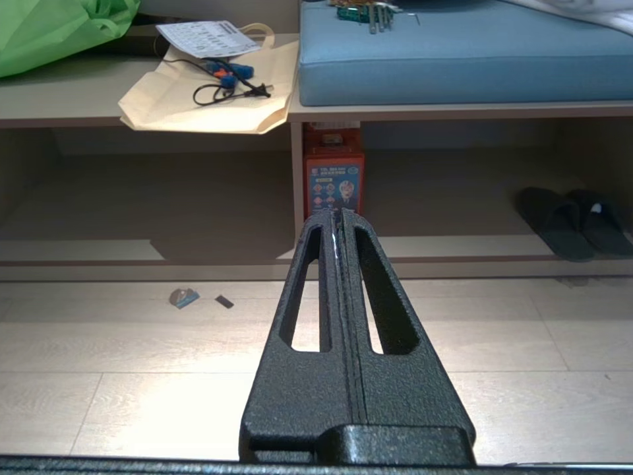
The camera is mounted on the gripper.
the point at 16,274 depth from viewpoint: 100 centimetres
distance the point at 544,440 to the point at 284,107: 74 centimetres
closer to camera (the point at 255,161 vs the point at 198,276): the point at 198,276
